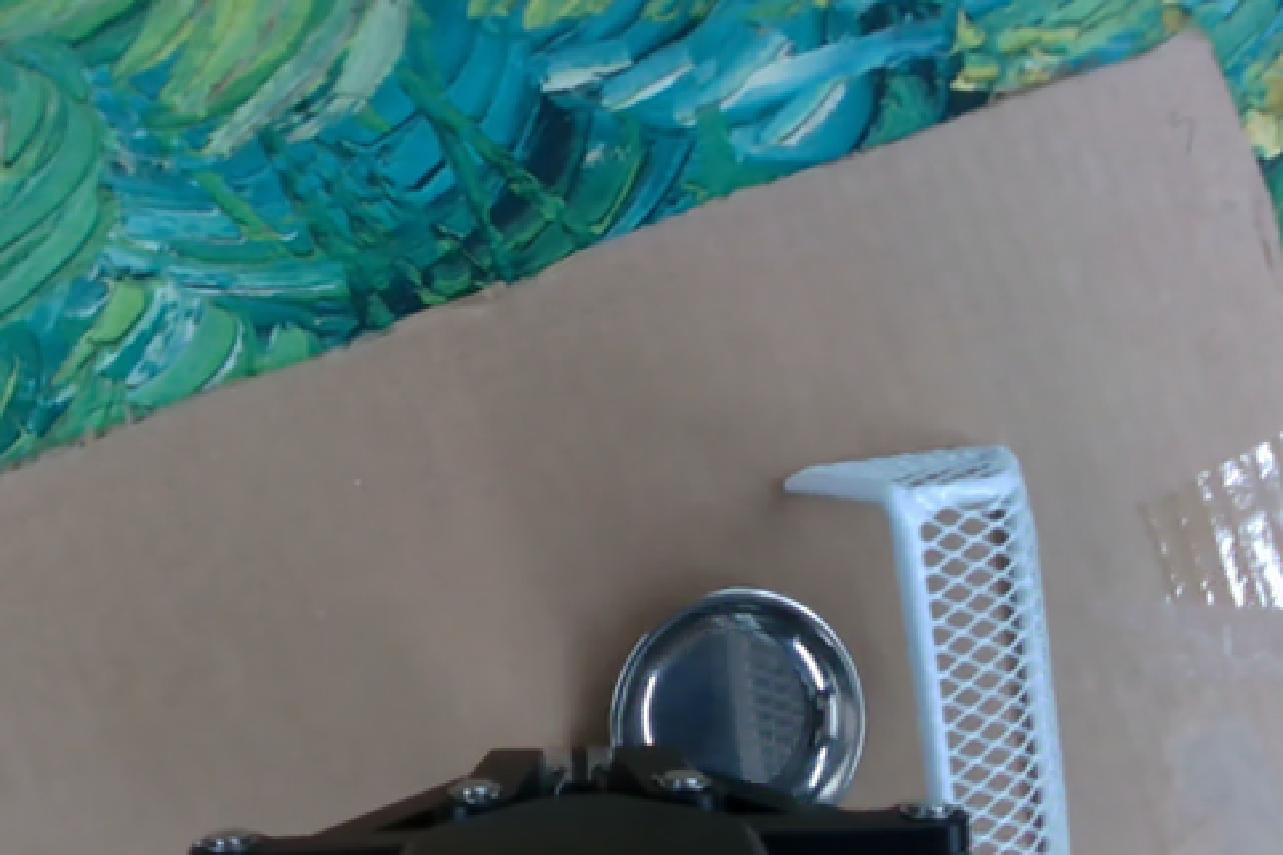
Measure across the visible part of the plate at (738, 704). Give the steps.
Physical size ≈ 5.9 cm
Edges: (632, 653), (863, 717)
Size in pixels = sqrt((863 - 632)^2 + (717 - 653)^2) = 240 px
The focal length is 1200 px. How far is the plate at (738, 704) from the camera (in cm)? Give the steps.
Distance = focal length * physical size / size in pixels = 1200 * 5.9 / 240 = 29.5 cm
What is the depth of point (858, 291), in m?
0.299
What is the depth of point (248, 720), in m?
0.271
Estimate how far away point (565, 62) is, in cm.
28.8
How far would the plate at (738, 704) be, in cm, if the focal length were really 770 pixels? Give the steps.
Distance = focal length * physical size / size in pixels = 770 * 5.9 / 240 = 18.9 cm
